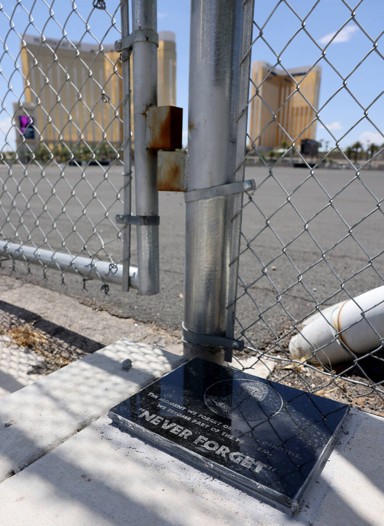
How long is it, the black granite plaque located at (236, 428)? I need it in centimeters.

~29.4 cm.

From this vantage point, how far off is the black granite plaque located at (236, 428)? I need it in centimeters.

~74.3 cm.

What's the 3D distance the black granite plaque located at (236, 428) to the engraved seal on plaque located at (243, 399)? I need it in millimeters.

~70 mm.

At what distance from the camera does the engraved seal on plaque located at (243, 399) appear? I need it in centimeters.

~80.7 cm.

